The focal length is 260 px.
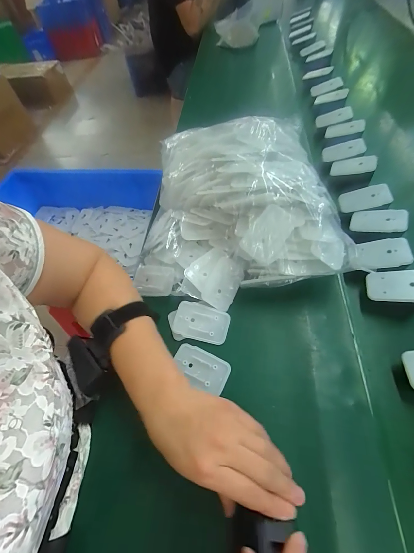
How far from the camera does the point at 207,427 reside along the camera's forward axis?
21.7 cm

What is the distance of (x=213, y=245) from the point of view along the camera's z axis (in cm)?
37.7

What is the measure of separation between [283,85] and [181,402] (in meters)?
0.867

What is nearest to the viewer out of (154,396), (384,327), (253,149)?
(154,396)

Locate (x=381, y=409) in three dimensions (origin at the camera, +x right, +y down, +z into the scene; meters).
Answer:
(0.183, 0.138, 0.274)

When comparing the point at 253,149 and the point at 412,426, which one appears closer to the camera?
the point at 412,426

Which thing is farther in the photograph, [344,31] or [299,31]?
[344,31]

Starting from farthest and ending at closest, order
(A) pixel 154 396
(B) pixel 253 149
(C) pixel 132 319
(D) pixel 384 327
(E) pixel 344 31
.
(E) pixel 344 31 > (B) pixel 253 149 > (D) pixel 384 327 > (C) pixel 132 319 > (A) pixel 154 396

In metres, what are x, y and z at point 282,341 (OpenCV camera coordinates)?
(0.090, 0.078, 0.314)

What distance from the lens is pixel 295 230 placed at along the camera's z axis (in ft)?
1.048

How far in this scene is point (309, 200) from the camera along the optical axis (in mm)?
316

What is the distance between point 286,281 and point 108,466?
0.295 metres

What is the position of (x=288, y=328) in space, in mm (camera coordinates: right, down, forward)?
(100, 64, 323)

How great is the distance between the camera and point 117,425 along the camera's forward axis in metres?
0.310

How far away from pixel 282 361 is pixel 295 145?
0.991ft

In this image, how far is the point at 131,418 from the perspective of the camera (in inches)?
12.34

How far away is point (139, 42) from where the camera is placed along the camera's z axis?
1.924m

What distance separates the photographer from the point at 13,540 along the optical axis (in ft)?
0.476

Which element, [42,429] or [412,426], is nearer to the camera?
[42,429]

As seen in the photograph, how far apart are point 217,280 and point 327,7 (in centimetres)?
159.6

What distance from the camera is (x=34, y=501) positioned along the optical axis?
0.155 metres

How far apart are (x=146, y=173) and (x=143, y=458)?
2.175ft

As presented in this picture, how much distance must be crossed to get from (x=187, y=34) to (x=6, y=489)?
4.164ft
